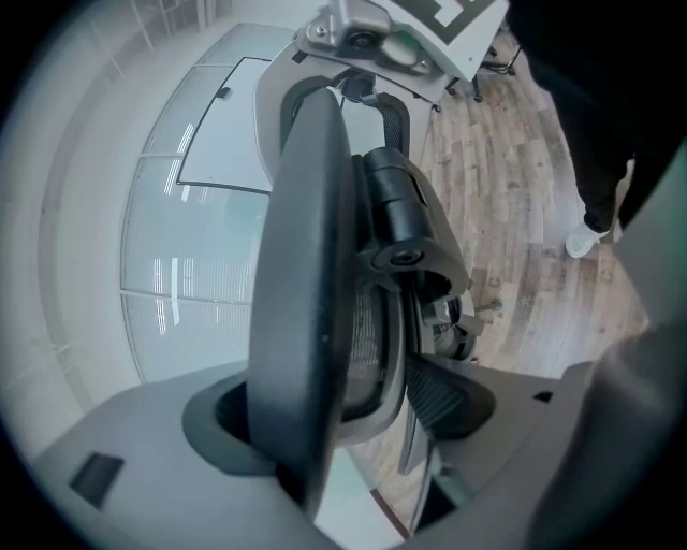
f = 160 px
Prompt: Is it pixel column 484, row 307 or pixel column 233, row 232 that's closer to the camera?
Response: Pixel column 484, row 307.

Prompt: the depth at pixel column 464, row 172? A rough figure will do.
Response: It's 84 cm away.

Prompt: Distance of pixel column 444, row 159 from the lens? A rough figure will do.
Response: About 97 cm from the camera.

